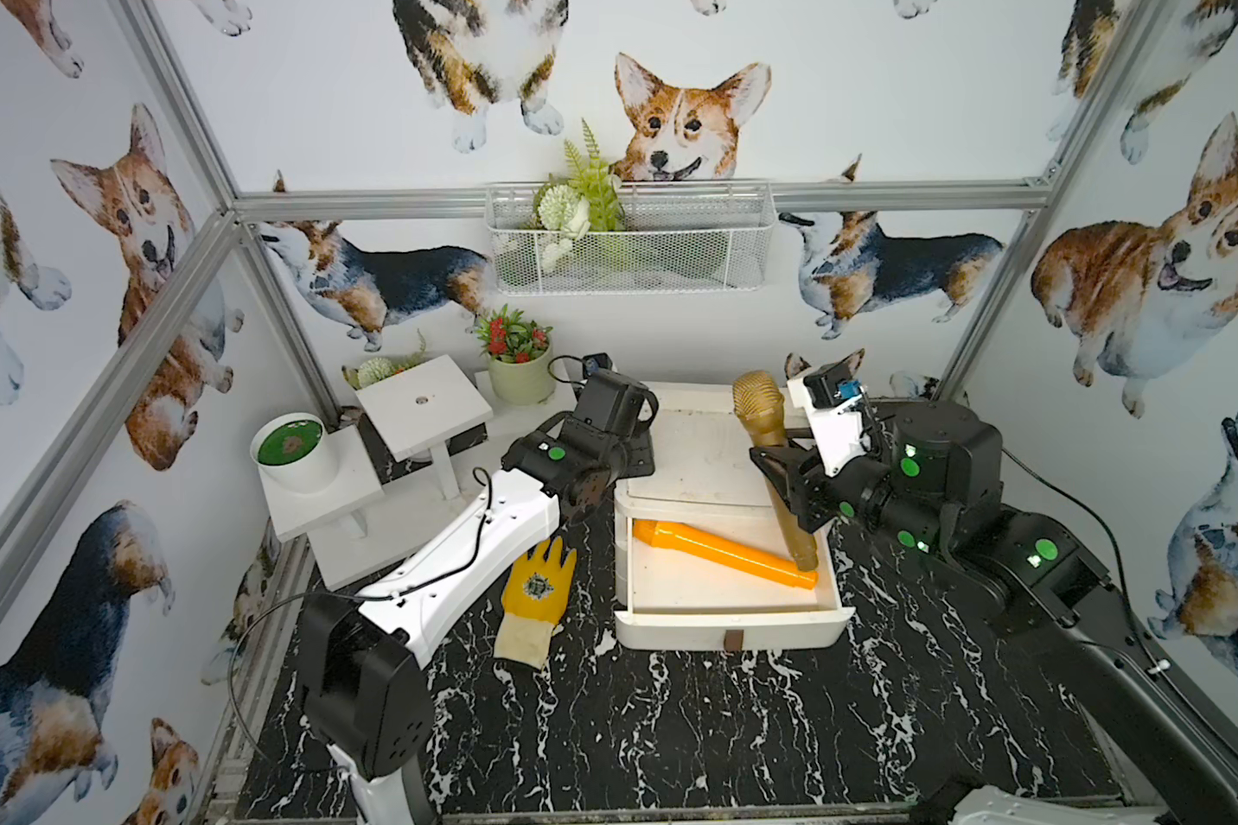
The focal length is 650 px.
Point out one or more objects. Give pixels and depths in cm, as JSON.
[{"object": "small white flower plant", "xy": [372, 370], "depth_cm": 107.3}, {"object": "green fern plant", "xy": [588, 197], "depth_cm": 82.8}, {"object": "white stepped display shelf", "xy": [424, 406], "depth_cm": 93.0}, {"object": "white cup green inside", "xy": [296, 449], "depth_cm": 87.1}]
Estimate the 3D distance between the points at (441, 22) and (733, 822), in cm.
104.5
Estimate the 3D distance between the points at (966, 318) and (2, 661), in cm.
136.8
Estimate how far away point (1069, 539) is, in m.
0.458
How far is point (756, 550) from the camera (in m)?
0.823
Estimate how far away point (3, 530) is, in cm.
56.5
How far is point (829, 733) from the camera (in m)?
0.858
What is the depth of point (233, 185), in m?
0.927
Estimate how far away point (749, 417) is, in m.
0.625
